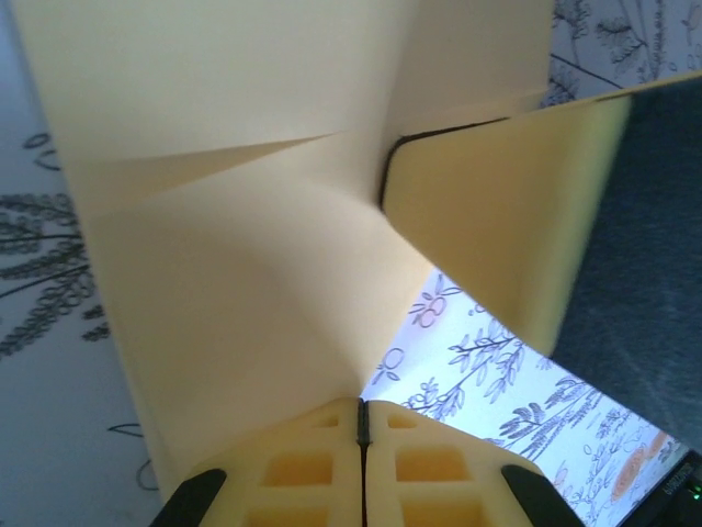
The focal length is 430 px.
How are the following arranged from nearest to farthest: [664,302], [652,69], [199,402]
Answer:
[664,302] → [199,402] → [652,69]

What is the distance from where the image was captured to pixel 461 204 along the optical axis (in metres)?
0.067

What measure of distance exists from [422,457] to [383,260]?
3.8 centimetres

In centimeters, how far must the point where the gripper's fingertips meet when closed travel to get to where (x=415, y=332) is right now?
2.4

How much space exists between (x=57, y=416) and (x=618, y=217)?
8.2 cm

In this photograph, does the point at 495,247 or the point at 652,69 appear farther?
the point at 652,69

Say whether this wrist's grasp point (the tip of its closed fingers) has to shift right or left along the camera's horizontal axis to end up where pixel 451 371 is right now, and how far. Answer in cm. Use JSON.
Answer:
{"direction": "right", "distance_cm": 2.5}

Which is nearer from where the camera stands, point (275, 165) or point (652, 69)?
point (275, 165)

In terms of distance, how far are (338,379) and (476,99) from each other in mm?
67

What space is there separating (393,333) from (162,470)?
0.174 ft

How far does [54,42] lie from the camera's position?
5.0 cm

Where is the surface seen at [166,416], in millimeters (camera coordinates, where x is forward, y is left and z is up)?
(72, 32, -26)

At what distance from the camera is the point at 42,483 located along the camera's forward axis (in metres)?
0.064

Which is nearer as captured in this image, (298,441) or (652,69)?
(298,441)

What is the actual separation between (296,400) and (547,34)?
0.327 ft

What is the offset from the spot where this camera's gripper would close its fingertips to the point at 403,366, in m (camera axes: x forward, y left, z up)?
(0.011, -0.010, 0.009)

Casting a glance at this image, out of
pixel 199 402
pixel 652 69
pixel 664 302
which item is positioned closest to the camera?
pixel 664 302

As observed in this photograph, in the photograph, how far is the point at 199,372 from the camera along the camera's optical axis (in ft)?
0.241

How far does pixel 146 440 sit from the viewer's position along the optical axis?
72 millimetres

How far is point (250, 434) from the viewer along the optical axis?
0.276 ft

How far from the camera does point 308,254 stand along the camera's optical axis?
0.079 metres

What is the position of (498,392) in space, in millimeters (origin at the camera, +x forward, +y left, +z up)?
(136, -46, -41)

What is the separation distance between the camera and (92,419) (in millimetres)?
65

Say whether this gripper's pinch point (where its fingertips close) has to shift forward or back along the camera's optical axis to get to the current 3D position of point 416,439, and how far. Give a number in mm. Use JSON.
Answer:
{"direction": "back", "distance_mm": 22}

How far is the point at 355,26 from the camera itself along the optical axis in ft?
0.231

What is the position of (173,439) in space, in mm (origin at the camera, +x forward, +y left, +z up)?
(75, 32, -31)

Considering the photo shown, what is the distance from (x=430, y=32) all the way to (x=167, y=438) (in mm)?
87
